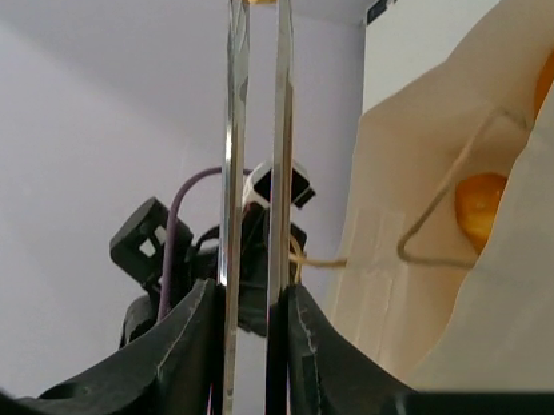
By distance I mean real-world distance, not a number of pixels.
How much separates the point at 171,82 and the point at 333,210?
1.278 ft

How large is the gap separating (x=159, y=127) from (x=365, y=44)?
1.429ft

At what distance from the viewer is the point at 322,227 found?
102.5cm

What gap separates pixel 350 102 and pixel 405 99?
752 millimetres

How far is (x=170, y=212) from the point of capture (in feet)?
1.647

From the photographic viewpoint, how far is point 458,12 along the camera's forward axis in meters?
0.770

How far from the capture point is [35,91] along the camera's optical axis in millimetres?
867

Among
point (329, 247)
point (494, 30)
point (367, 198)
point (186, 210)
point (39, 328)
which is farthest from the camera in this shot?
point (329, 247)

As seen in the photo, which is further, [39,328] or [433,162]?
[39,328]

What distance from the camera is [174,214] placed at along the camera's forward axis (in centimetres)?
50.1

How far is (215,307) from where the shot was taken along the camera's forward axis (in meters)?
0.124

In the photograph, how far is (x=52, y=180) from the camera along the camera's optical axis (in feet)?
2.819

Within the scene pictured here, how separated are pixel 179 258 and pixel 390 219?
8.39 inches

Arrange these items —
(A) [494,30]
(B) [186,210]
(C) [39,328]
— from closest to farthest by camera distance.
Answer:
(A) [494,30]
(C) [39,328]
(B) [186,210]

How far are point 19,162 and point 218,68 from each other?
389 millimetres

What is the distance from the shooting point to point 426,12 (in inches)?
33.48

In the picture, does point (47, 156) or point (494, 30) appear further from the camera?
point (47, 156)

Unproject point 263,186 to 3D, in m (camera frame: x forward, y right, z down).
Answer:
(0.483, -0.012, -0.019)

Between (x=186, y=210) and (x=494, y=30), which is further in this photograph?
(x=186, y=210)

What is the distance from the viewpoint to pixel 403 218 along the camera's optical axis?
394 mm

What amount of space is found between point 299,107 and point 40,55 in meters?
0.473

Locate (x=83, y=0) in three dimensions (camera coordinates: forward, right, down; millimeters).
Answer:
(915, -336, -358)

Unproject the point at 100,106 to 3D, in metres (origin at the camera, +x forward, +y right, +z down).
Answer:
(0.907, -0.304, -0.174)
